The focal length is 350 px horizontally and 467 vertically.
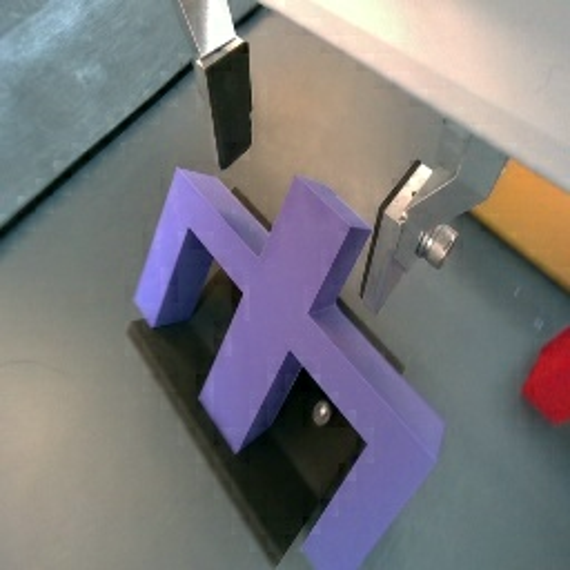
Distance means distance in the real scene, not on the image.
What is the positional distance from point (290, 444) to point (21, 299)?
8.26 inches

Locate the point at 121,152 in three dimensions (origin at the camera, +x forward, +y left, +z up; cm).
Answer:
(29.1, 13.3, 8.3)

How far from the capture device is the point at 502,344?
0.685 ft

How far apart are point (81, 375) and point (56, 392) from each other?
0.66 inches

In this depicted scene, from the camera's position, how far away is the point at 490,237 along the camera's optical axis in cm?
23.4

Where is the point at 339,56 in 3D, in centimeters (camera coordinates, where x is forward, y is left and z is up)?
(30.9, -5.4, 15.3)

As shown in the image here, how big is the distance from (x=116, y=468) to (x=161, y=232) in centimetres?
10.8

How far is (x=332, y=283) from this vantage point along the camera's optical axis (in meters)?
0.152

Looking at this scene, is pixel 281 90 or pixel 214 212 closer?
pixel 214 212

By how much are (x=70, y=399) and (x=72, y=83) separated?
18.6cm

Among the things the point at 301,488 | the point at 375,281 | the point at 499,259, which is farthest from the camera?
the point at 499,259

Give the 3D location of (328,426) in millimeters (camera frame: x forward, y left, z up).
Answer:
(194, -28, -60)

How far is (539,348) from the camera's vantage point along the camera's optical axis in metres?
0.206

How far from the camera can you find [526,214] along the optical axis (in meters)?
0.209

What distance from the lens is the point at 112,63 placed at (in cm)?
28.4

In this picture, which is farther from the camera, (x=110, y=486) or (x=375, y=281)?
(x=110, y=486)

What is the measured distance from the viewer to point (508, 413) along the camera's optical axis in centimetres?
19.5

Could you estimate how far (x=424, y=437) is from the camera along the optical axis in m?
0.129

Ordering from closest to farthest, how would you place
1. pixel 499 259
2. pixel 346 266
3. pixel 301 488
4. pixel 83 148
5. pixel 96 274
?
pixel 346 266 → pixel 301 488 → pixel 499 259 → pixel 96 274 → pixel 83 148

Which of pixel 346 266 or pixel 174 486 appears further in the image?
pixel 174 486

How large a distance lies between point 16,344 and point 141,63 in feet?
0.629

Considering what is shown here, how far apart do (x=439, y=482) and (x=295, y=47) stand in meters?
0.286

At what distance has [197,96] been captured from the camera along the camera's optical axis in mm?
306
